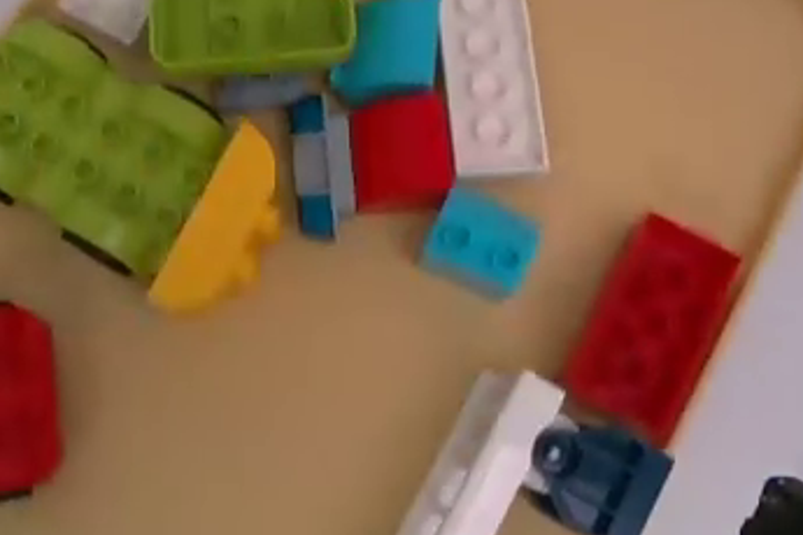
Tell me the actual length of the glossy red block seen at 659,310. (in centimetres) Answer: That's around 6.4cm.
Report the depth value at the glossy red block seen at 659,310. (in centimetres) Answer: Looks like 28.4cm.
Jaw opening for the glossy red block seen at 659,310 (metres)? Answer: Close to 0.038m.
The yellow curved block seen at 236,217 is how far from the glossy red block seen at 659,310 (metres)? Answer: I get 0.136m.
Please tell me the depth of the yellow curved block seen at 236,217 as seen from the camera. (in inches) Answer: 11.2in.
